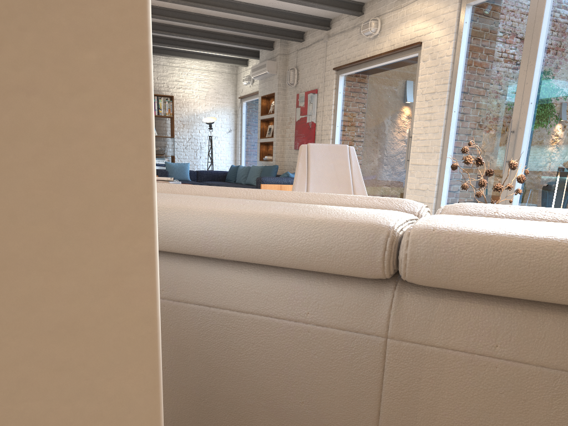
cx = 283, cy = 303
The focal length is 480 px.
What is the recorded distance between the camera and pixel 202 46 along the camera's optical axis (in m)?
9.38

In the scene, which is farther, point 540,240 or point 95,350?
point 540,240

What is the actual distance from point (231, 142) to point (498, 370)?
11.8m

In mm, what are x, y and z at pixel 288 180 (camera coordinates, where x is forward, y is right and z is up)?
(7538, 65, 1911)

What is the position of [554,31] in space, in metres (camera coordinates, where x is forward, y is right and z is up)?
(4.40, 2.46, 2.47)

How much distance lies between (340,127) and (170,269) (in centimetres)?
740

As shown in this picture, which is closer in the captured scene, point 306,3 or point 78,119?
point 78,119

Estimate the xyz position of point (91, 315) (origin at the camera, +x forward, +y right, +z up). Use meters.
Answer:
(0.43, -0.17, -0.01)

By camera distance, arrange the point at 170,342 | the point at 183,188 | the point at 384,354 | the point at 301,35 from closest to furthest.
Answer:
the point at 384,354 → the point at 170,342 → the point at 183,188 → the point at 301,35

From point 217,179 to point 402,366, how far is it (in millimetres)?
10515

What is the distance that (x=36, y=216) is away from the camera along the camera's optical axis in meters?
0.39

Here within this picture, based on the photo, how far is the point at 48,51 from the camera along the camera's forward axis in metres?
0.36

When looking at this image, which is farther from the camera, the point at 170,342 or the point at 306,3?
the point at 306,3

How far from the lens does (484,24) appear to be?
16.7 feet

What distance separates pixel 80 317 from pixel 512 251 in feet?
1.78

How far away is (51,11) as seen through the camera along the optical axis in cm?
36

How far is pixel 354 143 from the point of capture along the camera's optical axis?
7398 mm

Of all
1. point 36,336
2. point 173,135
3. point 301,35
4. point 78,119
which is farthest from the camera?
point 173,135

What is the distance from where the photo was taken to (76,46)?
0.37m

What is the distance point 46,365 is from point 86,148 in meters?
0.19

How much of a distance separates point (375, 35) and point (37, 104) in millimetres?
7270

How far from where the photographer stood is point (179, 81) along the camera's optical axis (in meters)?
10.8

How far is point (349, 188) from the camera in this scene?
3.89 meters
